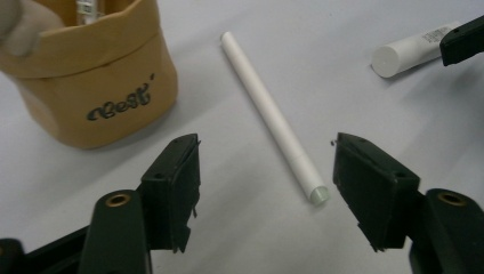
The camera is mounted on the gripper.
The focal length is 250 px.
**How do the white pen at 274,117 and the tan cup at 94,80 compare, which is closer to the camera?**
tan cup

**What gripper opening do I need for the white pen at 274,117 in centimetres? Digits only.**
1.2

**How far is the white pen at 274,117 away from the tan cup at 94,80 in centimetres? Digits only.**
10.1

